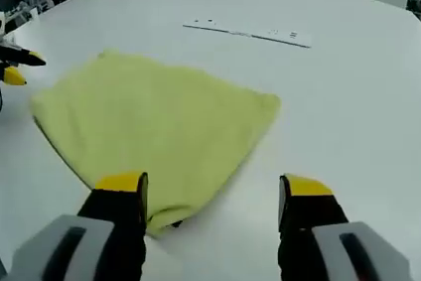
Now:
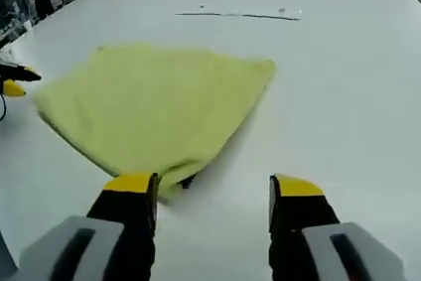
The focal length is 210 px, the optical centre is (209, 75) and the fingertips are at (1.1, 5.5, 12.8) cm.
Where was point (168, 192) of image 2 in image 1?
[157, 231]
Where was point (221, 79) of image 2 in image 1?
[222, 113]
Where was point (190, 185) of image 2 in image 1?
[181, 223]
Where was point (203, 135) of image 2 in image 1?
[198, 176]
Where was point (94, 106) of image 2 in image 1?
[89, 121]
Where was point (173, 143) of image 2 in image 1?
[167, 179]
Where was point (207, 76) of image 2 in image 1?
[207, 107]
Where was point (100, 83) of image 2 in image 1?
[97, 96]
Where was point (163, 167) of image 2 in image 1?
[154, 209]
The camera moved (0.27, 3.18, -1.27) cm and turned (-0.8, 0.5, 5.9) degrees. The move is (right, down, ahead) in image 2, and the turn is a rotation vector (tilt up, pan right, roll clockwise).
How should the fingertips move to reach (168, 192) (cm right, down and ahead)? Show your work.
Match in image 1: (157, 231)
Lens distortion: too large to triangulate
Depth ≈ 14.8 cm
Right of the camera ≈ -3.3 cm
Down from the camera ≈ 9.4 cm
Offset = (right, down, depth) - fingertips = (-3.3, 9.4, 14.8) - (1.1, 5.5, 12.8) = (-4.4, 3.9, 2.0) cm
Between the fingers? no
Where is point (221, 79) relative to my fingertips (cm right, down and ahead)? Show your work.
Match in image 1: (222, 113)
Lens distortion: small
Corrected for the turn = (222, 113) rotated by (0.8, -0.5, -5.9) degrees = (224, 109)
Parallax in y = 109 - 79 = 30 px
Pixels from centre = 109 - 75 = 34 px
Depth = (focal length × move down - pixels from centre × move ahead) / parallax = (210 × 3.18 - 34 × (-1.27)) / 30 = (667.8 - (-43.18)) / 30 = 710.98 / 30 = 23.7 cm
Right of the camera = (x - centre x) × depth / focal length = (221 - 209) × 23.7 / 210 = 1.4 cm
Down from the camera = (y - centre y) × depth / focal length = (79 - 75) × 23.7 / 210 = 0.5 cm
Offset = (right, down, depth) - fingertips = (1.4, 0.5, 23.7) - (1.1, 5.5, 12.8) = (0.3, -5.0, 10.9) cm
Between the fingers? no
